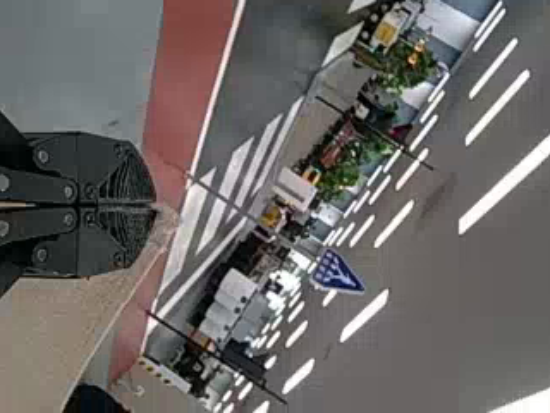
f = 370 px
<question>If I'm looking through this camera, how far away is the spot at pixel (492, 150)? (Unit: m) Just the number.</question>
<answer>4.61</answer>
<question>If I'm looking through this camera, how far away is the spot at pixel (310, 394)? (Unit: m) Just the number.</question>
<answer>5.71</answer>
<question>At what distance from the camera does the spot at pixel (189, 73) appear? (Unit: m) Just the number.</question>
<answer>2.63</answer>
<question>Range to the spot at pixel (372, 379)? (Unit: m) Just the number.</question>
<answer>3.99</answer>
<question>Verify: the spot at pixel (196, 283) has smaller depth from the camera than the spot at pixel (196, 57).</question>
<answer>No</answer>
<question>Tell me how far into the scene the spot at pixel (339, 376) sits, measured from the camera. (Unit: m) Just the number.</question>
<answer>5.02</answer>
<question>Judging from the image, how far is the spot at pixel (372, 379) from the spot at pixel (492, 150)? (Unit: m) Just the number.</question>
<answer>3.14</answer>
